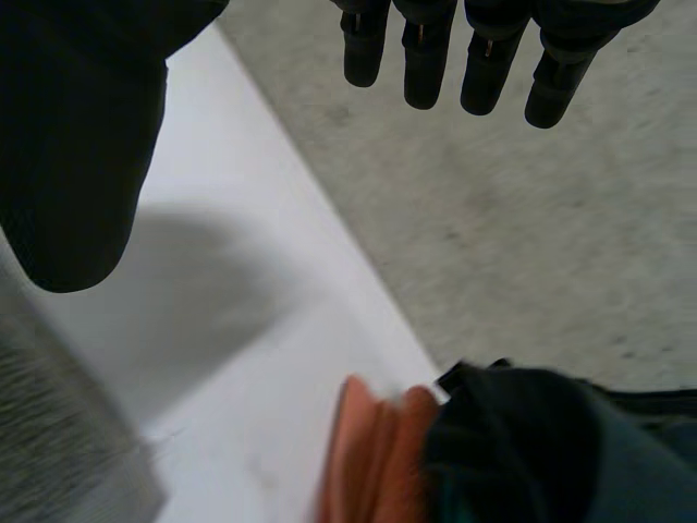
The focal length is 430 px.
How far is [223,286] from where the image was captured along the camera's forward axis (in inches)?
9.21

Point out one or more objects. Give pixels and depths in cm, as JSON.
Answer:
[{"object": "towel", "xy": [65, 447], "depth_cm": 12.2}]

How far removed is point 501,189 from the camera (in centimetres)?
50.8

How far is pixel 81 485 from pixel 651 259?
56.4 centimetres

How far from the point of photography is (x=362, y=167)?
53.9cm

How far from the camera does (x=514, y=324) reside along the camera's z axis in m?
0.533

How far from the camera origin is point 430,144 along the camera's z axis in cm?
51.6

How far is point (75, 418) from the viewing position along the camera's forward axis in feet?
0.421

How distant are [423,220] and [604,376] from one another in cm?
29.3

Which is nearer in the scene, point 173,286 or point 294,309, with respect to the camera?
point 173,286

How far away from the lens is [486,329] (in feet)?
1.779

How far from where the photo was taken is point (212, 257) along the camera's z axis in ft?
0.791

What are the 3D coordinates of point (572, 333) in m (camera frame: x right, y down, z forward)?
(0.277, 0.093, 0.520)

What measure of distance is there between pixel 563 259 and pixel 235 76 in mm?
439

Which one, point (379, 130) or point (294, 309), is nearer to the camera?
point (294, 309)

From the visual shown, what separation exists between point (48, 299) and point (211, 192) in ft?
0.498

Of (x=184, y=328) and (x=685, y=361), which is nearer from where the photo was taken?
(x=184, y=328)

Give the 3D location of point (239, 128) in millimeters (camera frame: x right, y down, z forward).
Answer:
(-99, -121, 400)
